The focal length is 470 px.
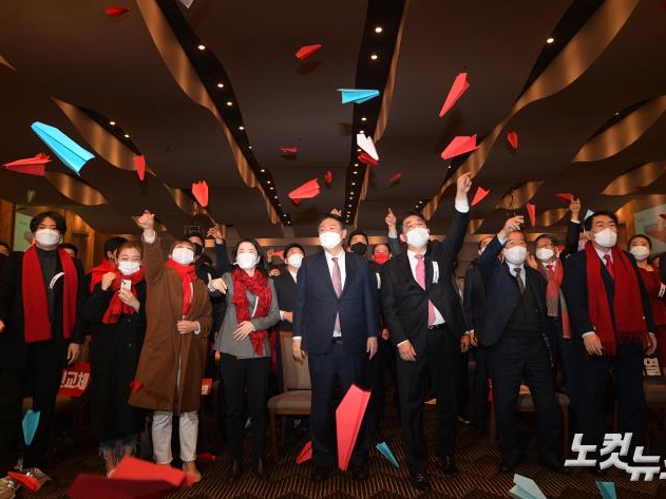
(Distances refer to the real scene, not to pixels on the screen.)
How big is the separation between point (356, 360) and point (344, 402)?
0.27 m

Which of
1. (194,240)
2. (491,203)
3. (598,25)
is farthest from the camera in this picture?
(491,203)

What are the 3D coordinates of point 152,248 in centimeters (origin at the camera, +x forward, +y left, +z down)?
(297, 114, -1)

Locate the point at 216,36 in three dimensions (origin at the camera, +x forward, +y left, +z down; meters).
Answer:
(5.00, 1.24, -2.27)

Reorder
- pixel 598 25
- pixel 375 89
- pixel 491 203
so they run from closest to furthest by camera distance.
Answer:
1. pixel 598 25
2. pixel 375 89
3. pixel 491 203

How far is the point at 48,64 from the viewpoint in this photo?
5295 mm

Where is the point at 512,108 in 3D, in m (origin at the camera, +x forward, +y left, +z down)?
(7.16, -2.76, -2.17)

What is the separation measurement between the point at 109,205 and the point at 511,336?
1219 centimetres

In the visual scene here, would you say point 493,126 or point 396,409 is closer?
point 396,409

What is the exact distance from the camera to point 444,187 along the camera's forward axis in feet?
39.3

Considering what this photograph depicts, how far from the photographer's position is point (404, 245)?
364 cm

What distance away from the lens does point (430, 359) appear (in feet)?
9.84

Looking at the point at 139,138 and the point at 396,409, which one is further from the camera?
the point at 139,138

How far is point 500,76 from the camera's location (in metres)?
5.78

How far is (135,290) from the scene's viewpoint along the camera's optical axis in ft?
10.3

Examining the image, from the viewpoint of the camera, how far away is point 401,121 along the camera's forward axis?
7.13m

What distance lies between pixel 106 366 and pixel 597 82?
6182 mm

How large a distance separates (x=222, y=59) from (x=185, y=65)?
846 millimetres

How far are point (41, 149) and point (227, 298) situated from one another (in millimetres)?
6584

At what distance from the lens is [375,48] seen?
583 cm

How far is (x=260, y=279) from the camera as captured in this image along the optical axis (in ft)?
11.0

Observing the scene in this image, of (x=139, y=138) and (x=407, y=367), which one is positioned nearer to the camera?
(x=407, y=367)

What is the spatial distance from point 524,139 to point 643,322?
551 centimetres
